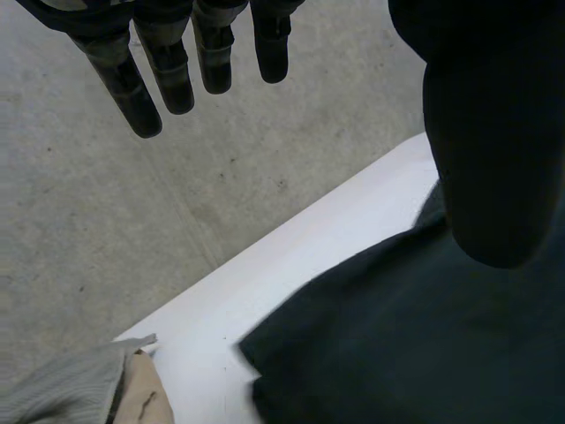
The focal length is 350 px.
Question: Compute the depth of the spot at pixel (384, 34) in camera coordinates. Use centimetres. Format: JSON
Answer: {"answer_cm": 92}

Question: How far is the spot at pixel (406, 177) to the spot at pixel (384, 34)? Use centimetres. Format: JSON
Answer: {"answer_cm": 51}

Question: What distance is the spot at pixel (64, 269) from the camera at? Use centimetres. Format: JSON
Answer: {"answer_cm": 55}

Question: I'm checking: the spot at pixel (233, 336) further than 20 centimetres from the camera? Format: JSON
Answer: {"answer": true}

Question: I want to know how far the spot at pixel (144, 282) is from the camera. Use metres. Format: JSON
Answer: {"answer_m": 0.61}

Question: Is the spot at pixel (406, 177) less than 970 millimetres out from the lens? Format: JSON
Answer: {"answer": true}

